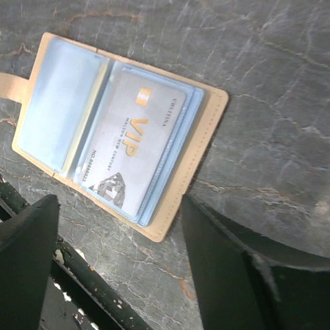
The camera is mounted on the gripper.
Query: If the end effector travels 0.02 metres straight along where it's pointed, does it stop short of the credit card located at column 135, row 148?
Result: Yes
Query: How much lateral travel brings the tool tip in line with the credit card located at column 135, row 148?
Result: Right 0.010 metres
